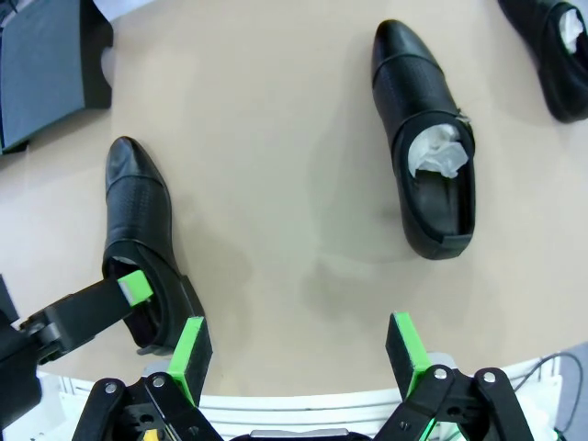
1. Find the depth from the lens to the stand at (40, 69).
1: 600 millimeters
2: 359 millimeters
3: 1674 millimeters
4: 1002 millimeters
2: 359 millimeters
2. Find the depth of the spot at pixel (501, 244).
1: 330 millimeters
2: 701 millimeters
1: 330 millimeters
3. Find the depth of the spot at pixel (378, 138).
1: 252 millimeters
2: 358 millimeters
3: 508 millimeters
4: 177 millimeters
2: 358 millimeters
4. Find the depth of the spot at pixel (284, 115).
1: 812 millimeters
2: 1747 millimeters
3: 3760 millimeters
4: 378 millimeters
4: 378 millimeters
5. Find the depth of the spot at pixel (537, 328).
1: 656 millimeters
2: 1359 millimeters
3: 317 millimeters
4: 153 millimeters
3: 317 millimeters
